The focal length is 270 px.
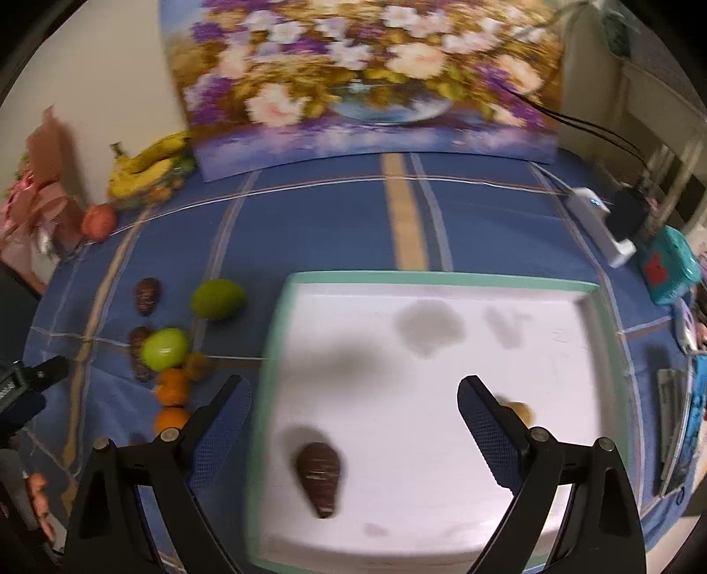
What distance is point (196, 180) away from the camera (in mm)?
389

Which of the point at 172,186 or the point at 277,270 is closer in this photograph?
the point at 277,270

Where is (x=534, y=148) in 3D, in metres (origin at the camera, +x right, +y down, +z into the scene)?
(0.291, -0.247, 0.307)

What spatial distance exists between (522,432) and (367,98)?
0.39 meters

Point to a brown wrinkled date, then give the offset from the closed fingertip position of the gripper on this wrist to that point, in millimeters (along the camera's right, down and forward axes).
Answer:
(319, 477), offset (-21, 72, 13)

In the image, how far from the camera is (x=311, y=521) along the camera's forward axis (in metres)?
0.15

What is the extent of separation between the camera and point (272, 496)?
15.8 cm

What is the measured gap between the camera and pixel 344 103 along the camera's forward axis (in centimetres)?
29.4

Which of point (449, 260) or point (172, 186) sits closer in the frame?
point (449, 260)

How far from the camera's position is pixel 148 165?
0.34 metres

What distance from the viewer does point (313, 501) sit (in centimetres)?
13.8

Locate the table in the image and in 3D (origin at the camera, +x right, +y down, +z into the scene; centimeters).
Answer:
[336,220], at (-1.7, -8.8, 28.0)

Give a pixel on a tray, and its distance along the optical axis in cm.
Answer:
[442,280], 20.9 cm

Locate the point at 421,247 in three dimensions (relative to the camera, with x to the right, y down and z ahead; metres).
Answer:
(0.066, -0.053, 0.250)

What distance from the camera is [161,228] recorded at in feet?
1.08

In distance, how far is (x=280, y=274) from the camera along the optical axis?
25.5cm

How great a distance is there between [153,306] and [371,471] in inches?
11.09

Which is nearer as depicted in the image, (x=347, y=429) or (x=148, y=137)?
(x=347, y=429)

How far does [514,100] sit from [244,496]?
555mm

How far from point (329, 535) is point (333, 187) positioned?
353 mm
